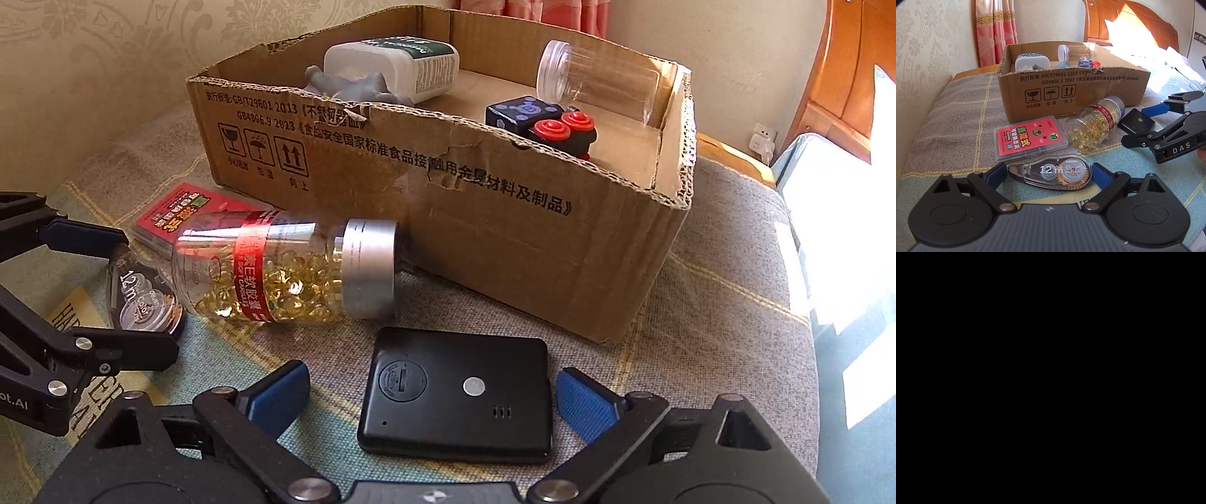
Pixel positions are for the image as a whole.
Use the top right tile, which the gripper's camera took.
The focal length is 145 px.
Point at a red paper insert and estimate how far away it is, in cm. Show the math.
Position in the image: (1029, 137)
Edge pixels: (997, 143), (1057, 128)
Size in pixels = √((1057 − 997)² + (143 − 128)²) = 62 px
Physical size ≈ 7.8 cm
Depth = focal length × physical size ÷ size in pixels = 145 × 7.8 ÷ 62 = 18.2 cm
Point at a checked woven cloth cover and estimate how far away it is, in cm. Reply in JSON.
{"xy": [954, 124], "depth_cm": 19.8}
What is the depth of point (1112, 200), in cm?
6.6
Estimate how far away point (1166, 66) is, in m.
1.01
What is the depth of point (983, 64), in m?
0.74
